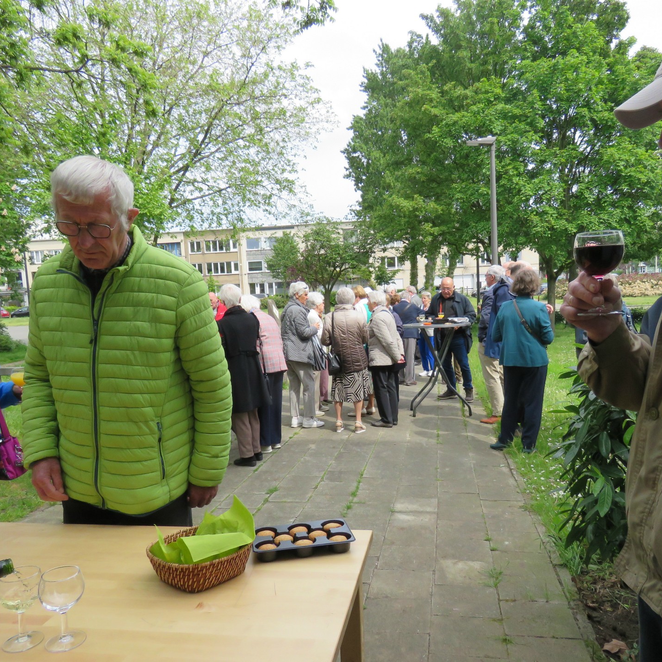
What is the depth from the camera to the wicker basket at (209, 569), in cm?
152.9
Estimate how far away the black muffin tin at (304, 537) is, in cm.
175.0
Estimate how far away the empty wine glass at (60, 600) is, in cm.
135.3
